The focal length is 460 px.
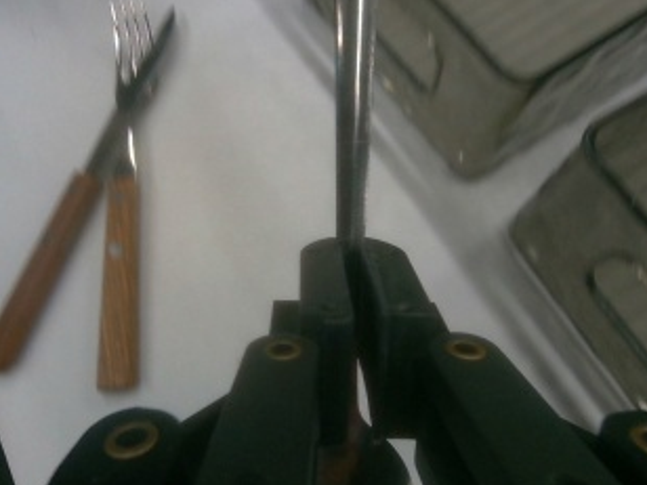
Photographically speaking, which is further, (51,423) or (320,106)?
(320,106)

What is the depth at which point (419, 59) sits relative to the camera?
18.5cm

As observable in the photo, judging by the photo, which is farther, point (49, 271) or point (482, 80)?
point (49, 271)

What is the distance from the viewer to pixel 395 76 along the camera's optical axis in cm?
21.2

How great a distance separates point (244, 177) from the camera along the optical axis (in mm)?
225

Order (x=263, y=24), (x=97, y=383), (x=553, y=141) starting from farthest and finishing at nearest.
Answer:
(x=263, y=24) → (x=553, y=141) → (x=97, y=383)

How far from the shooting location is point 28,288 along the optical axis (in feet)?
0.66

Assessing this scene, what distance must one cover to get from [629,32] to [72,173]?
0.24 metres

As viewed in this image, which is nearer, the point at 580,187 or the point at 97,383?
the point at 580,187

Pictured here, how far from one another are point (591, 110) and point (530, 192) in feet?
0.18

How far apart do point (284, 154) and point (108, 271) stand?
0.10m

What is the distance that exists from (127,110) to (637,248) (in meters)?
0.23

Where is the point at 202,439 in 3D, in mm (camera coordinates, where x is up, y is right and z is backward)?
(-27, -16, -61)

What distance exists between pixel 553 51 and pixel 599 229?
0.191 feet

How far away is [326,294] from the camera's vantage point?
0.08m

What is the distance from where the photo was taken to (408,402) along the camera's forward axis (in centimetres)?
7.6

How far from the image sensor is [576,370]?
0.19 metres

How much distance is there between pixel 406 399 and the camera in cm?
7.6

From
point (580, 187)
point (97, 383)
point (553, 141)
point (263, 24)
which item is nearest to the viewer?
point (580, 187)

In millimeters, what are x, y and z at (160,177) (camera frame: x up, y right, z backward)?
(33, -82, -227)

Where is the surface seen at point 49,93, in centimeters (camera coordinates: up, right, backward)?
(8.3, -15.3, -24.8)

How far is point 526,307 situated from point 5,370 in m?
0.23

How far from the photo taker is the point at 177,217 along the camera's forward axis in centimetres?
22.0
